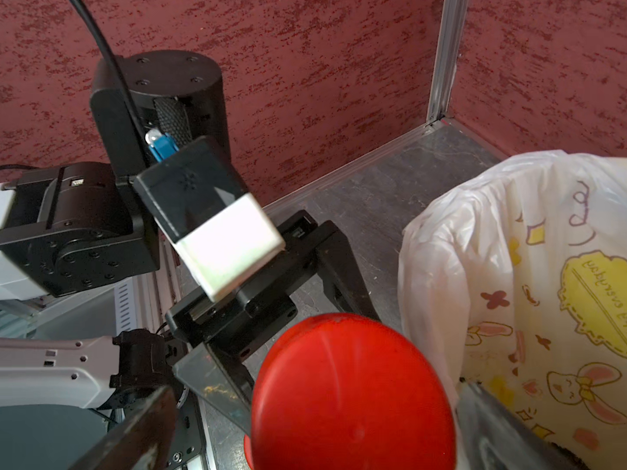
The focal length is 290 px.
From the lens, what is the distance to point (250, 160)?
2.061 ft

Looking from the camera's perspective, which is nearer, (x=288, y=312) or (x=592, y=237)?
(x=288, y=312)

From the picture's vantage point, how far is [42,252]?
0.176 meters

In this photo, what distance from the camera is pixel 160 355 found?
15.63 inches

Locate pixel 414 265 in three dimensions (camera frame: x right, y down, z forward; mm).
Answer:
(69, 20, 202)

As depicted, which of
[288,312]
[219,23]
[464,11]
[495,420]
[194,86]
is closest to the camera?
[495,420]

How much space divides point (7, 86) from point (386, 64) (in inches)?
24.71

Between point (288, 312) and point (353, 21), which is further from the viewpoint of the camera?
point (353, 21)

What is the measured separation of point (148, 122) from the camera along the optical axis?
158 mm

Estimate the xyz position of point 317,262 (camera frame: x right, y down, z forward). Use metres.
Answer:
(0.002, 0.016, 0.183)

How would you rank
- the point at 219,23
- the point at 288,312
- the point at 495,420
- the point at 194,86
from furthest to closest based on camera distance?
the point at 219,23, the point at 288,312, the point at 194,86, the point at 495,420

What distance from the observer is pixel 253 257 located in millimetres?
95

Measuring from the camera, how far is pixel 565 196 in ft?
0.763

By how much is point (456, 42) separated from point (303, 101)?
1.177 ft

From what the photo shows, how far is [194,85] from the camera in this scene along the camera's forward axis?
15.7 cm

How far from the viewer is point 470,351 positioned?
0.322 m

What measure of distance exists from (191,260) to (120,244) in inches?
4.95

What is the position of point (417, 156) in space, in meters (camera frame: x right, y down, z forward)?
(0.237, -0.169, 0.674)

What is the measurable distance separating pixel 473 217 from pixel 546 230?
86 mm

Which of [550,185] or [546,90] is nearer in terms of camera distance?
[550,185]

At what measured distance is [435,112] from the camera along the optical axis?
29.94 inches

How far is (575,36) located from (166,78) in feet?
1.950

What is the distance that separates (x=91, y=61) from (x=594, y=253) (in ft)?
2.035
